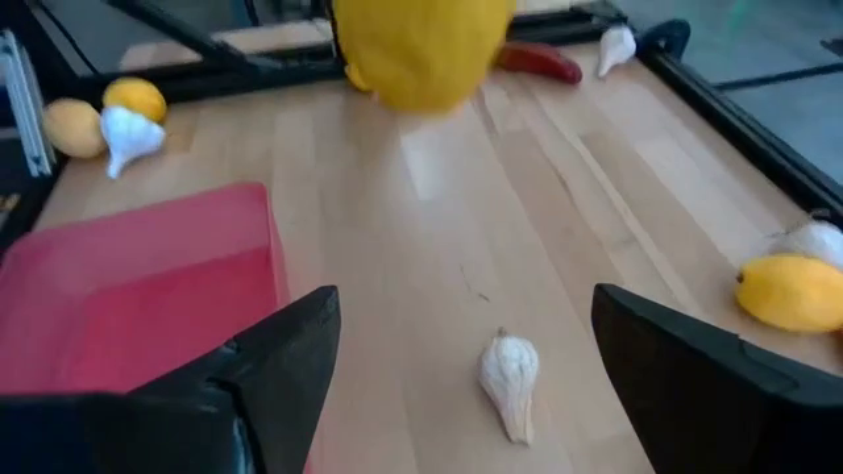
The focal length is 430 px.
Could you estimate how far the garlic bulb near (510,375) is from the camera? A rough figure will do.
In camera coordinates, the garlic bulb near (510,375) has a depth of 27cm.

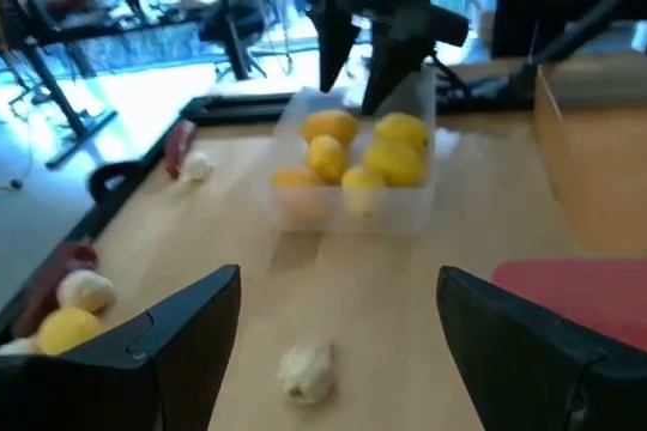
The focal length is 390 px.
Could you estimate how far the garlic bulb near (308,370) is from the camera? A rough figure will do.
In camera coordinates, the garlic bulb near (308,370) has a depth of 27cm.

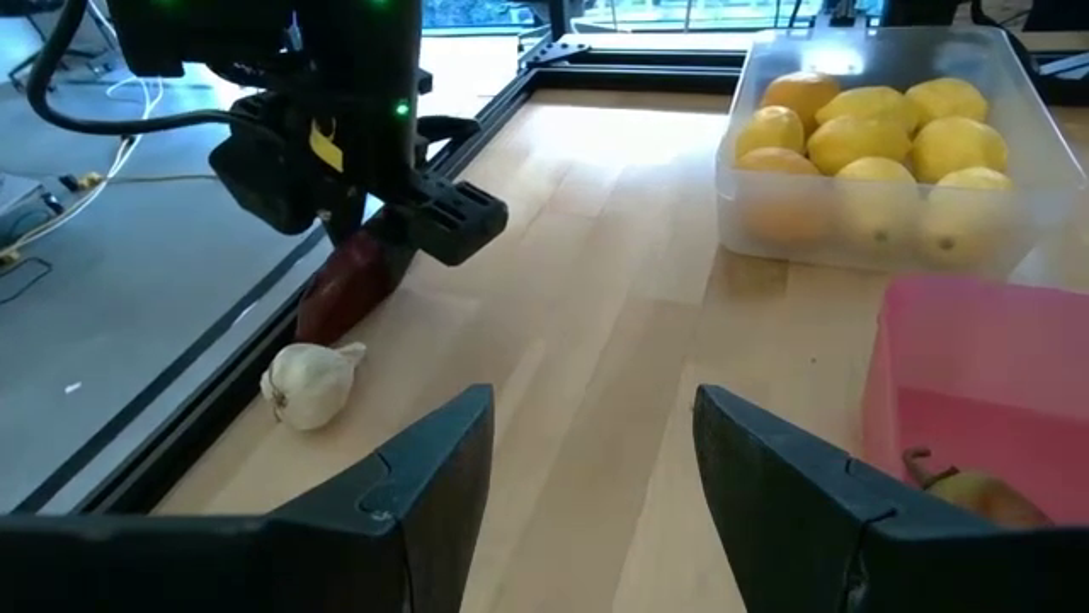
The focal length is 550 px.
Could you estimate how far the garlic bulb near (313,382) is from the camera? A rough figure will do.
In camera coordinates, the garlic bulb near (313,382) has a depth of 29cm.

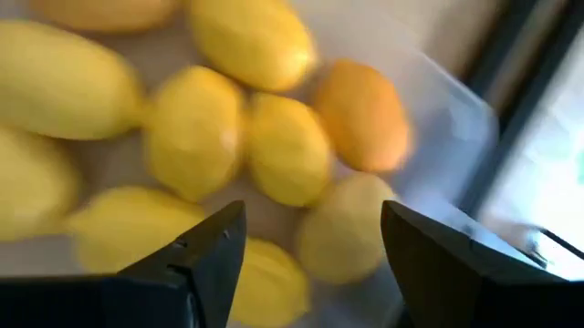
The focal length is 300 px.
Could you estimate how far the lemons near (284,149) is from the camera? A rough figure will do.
In camera coordinates, the lemons near (284,149) has a depth of 17cm.

